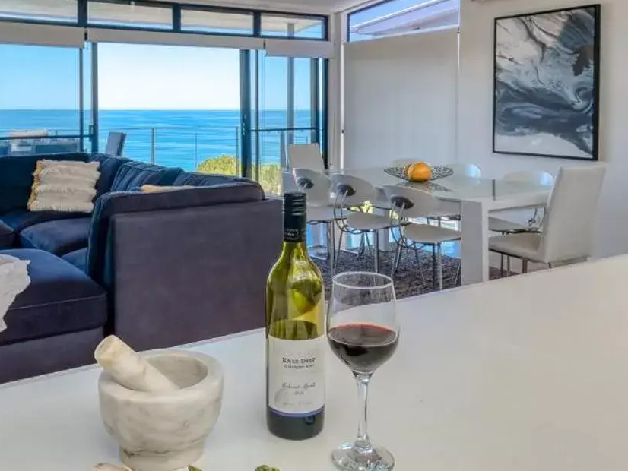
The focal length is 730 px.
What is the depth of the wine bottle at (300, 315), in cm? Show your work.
Edges: (297, 191), (295, 439)
Actual size ≈ 28.0 cm
Size in pixels = √((297 - 295)² + (439 - 191)²) = 248 px
Depth = focal length × actual size / size in pixels = 730 × 28.0 / 248 = 82.4 cm
